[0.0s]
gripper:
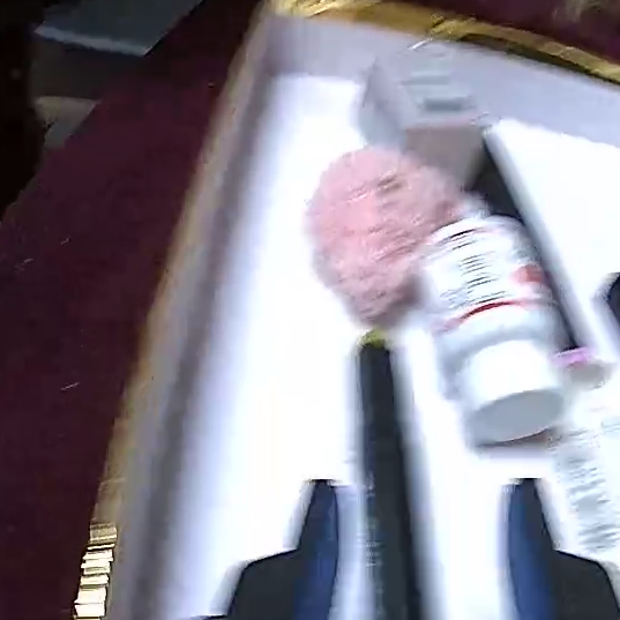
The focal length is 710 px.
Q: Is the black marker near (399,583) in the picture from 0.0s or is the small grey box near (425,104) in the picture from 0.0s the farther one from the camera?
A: the small grey box
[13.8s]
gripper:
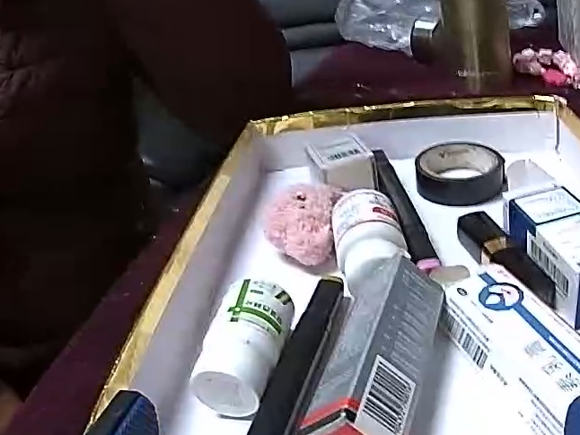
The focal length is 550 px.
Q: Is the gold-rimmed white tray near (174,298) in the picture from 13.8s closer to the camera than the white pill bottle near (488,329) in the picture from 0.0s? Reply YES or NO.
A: NO
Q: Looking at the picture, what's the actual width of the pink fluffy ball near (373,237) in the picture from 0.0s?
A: 40 mm
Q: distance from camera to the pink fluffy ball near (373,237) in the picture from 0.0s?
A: 212 mm
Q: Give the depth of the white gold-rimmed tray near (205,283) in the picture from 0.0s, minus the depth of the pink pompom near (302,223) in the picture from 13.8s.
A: -85 mm
